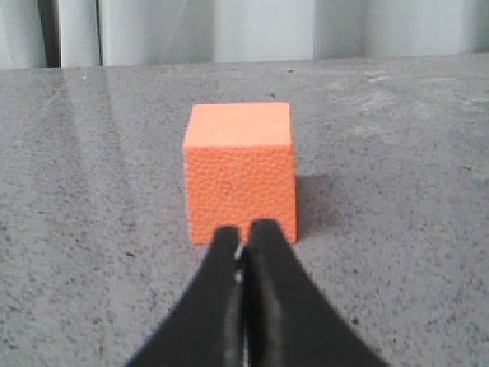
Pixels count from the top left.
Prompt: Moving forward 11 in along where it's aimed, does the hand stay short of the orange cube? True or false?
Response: false

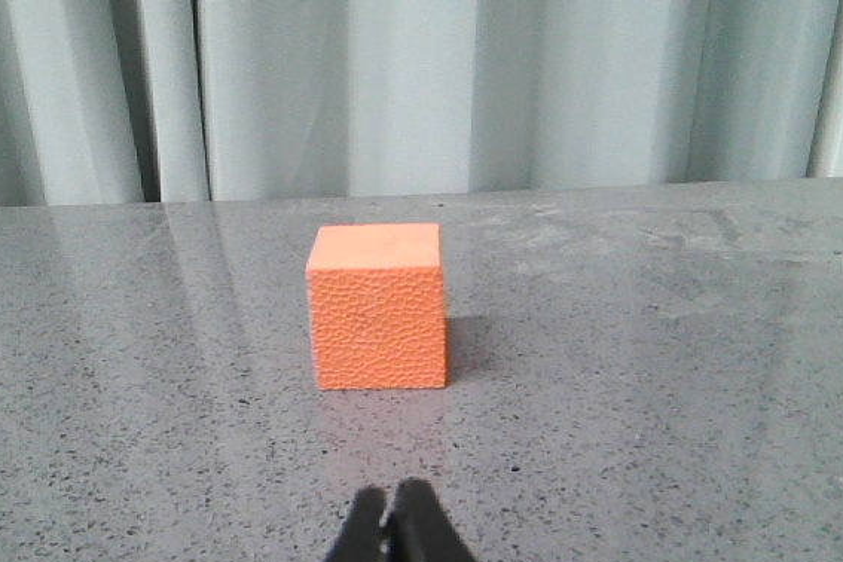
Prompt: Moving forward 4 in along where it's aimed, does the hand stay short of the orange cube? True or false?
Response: true

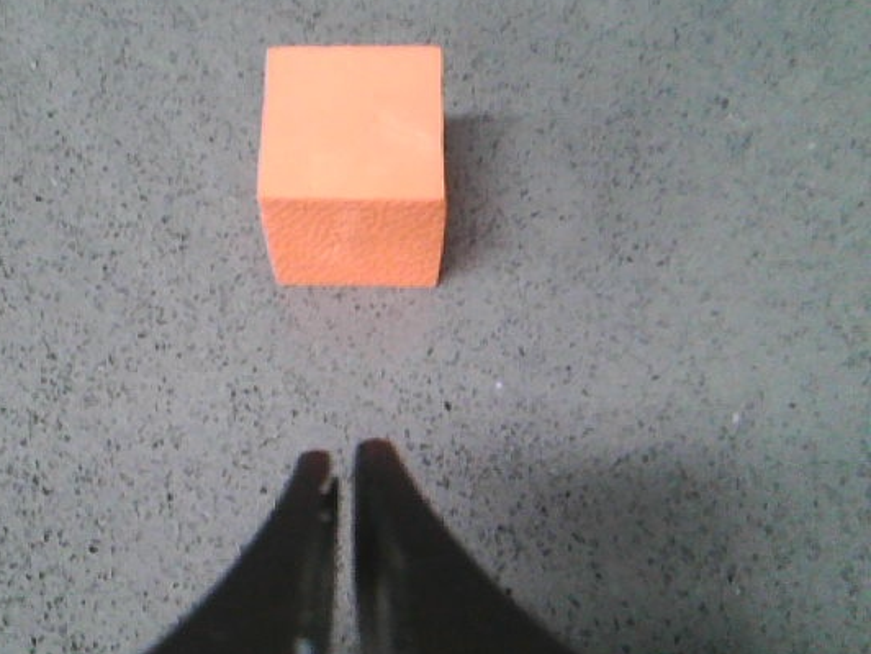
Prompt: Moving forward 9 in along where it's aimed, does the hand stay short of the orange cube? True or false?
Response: false

